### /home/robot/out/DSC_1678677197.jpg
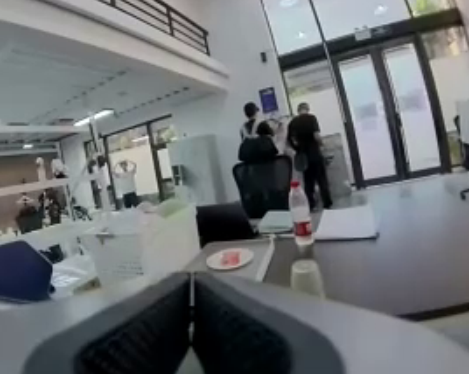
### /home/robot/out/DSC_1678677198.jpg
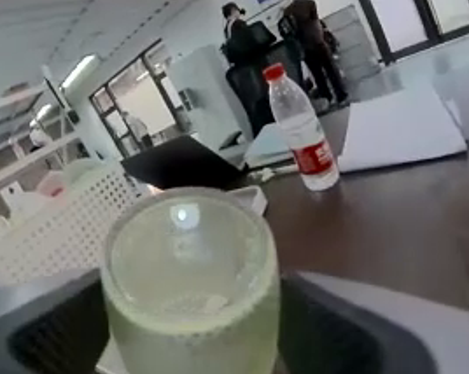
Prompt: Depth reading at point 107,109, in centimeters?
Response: 532cm.

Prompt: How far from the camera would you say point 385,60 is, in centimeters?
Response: 343cm.

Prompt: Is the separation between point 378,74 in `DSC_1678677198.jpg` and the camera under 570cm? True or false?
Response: True.

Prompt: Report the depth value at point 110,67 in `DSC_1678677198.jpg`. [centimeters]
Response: 495cm.

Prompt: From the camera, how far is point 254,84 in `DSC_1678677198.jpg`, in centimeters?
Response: 159cm.

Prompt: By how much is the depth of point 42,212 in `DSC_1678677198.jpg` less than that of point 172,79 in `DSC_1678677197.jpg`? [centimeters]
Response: 317cm.

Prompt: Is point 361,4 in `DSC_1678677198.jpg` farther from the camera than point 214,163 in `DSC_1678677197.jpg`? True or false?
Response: False.

